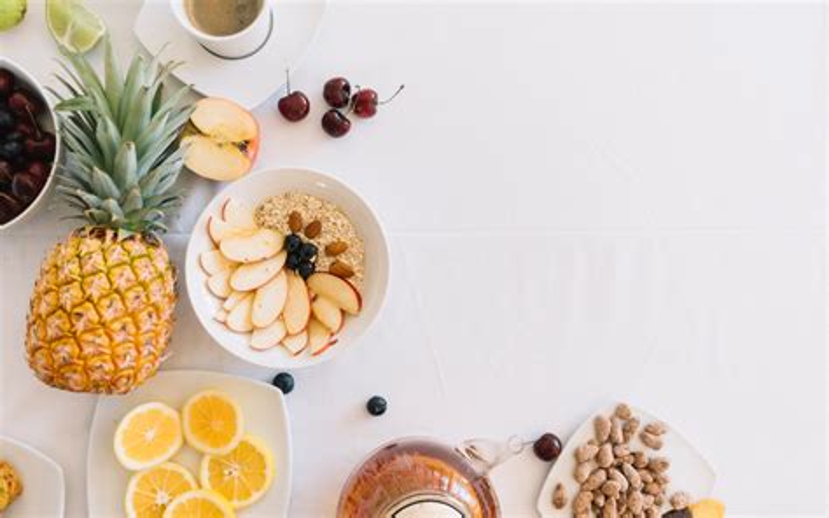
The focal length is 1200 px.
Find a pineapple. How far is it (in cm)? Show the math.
Location: (114, 237)
Endpoints: (93, 391), (135, 58)
Size in pixels = √((135 - 93)² + (391 - 58)²) = 336 px
Physical size ≈ 24.8 cm
Depth = focal length × physical size / size in pixels = 1200 × 24.8 / 336 = 88.6 cm
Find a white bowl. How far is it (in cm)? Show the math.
Location: (254, 198)
Endpoints: (202, 324), (369, 209)
Size in pixels = √((369 - 202)² + (324 - 209)²) = 203 px
Physical size ≈ 16.4 cm
Depth = focal length × physical size / size in pixels = 1200 × 16.4 / 203 = 96.9 cm
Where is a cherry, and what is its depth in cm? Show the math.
Location: (369, 102)
Endpoints: (354, 109), (404, 86)
Size in pixels = √((404 - 354)² + (109 - 86)²) = 55 px
Physical size ≈ 4.6 cm
Depth = focal length × physical size / size in pixels = 1200 × 4.6 / 55 = 100.4 cm
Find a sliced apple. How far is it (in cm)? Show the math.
Location: (221, 140)
Endpoints: (219, 179), (221, 98)
Size in pixels = √((221 - 219)² + (179 - 98)²) = 81 px
Physical size ≈ 6.5 cm
Depth = focal length × physical size / size in pixels = 1200 × 6.5 / 81 = 96.3 cm
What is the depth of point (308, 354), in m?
0.954
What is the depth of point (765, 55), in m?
1.051
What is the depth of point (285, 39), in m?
0.996
